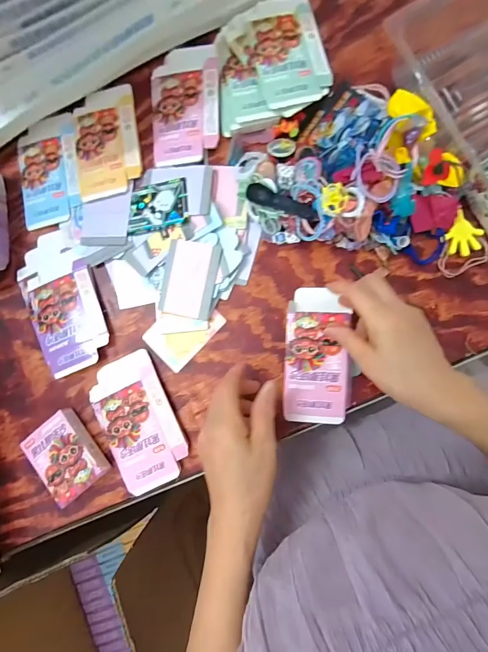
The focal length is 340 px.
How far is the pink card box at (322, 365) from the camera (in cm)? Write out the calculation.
Edge pixels: (322, 287), (316, 424)
Actual span ≈ 15.1 cm
Span in pixels = sqrt((322 - 316)^2 + (424 - 287)^2) = 137 px
Distance = focal length * actual span / span in pixels = 340 * 15.1 / 137 = 37.5 cm
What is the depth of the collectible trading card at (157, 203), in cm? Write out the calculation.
Edge pixels: (130, 207), (187, 207)
Actual span ≈ 7.2 cm
Span in pixels = 187 - 130 = 57 px
Distance = focal length * actual span / span in pixels = 340 * 7.2 / 57 = 42.9 cm
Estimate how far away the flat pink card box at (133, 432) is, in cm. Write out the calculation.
Edge pixels: (111, 362), (164, 484)
Actual span ≈ 15.9 cm
Span in pixels = sqrt((164 - 111)^2 + (484 - 362)^2) = 133 px
Distance = focal length * actual span / span in pixels = 340 * 15.9 / 133 = 40.6 cm
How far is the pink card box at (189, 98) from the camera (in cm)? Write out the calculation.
Edge pixels: (182, 48), (187, 165)
Actual span ≈ 14.7 cm
Span in pixels = sqrt((187 - 182)^2 + (165 - 48)^2) = 117 px
Distance = focal length * actual span / span in pixels = 340 * 14.7 / 117 = 42.7 cm
